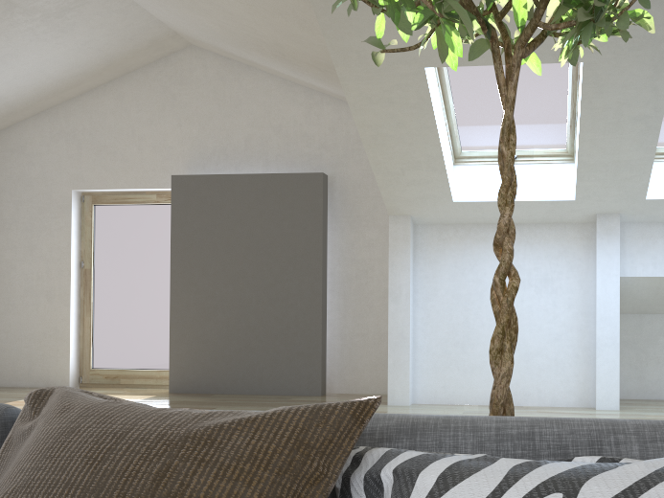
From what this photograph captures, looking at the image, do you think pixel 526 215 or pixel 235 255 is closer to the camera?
pixel 526 215

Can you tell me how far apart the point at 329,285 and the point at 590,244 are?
2.79 m

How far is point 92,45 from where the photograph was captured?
8.78 metres

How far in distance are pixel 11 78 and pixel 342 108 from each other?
3.24m

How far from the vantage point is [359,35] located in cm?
556

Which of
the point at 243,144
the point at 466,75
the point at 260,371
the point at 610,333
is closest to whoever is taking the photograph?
the point at 466,75

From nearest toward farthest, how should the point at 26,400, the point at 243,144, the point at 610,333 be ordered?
1. the point at 26,400
2. the point at 610,333
3. the point at 243,144

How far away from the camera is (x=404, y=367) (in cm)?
760

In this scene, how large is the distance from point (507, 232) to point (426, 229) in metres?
6.23

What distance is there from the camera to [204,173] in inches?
367

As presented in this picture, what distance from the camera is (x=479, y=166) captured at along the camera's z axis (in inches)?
289

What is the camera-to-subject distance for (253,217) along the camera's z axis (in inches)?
347

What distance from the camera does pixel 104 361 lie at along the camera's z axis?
968 cm

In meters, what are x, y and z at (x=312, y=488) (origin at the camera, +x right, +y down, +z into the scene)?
(-0.02, 0.29, 1.03)

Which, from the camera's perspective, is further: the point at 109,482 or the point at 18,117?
the point at 18,117

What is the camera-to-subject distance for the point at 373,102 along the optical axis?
620 centimetres

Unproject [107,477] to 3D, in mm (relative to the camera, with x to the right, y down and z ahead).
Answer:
(-265, 273, 1035)

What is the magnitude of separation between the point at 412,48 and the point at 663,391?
7110 millimetres

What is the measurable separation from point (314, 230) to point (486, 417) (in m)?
7.47

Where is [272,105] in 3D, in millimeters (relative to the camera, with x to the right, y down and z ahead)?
(-609, -1498, 9179)

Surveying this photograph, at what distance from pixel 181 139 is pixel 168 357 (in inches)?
93.0

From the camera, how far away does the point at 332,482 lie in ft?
3.42

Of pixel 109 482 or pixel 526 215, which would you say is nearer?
pixel 109 482
